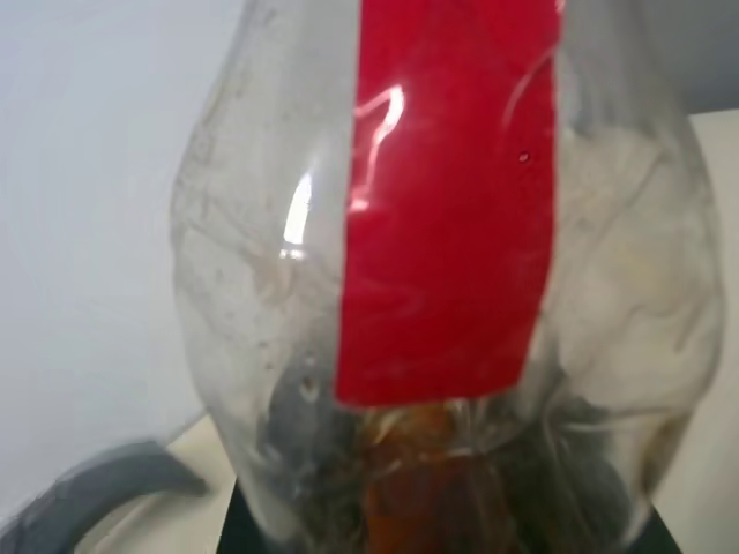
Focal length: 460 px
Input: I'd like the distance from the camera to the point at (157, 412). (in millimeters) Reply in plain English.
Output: The camera is 492mm from the point at (157, 412).
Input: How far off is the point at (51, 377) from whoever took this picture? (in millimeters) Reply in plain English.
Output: Depth: 434mm.
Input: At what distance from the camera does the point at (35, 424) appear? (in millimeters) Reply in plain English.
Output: The camera is 432mm from the point at (35, 424).
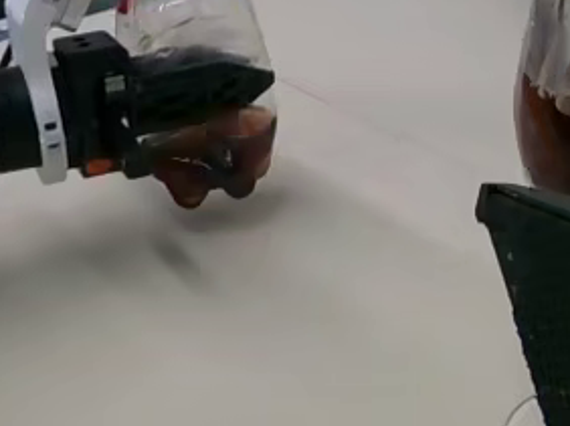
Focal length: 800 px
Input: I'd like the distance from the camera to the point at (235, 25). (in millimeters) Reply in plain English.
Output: The camera is 375mm from the point at (235, 25).
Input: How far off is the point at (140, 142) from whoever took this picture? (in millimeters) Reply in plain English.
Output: Depth: 368mm.
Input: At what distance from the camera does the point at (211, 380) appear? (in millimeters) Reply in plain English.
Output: The camera is 318mm from the point at (211, 380).
